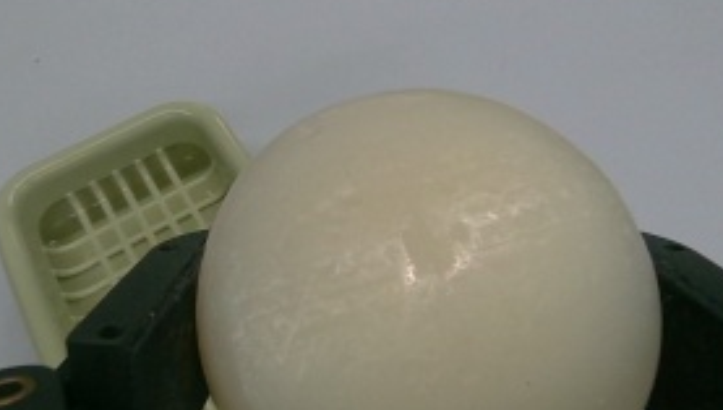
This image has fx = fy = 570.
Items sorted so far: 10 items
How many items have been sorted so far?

So far, 10 items have been sorted.

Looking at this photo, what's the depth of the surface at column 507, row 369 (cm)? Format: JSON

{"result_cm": 6.5}

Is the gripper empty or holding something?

Holding something

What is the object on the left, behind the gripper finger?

It is a pale green plastic dish with a slotted grid, like a soap dish.

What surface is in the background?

A plain, pale grey-white surface

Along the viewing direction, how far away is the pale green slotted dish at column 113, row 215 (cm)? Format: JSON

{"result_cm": 20.1}

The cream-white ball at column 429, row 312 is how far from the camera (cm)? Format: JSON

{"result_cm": 6.6}

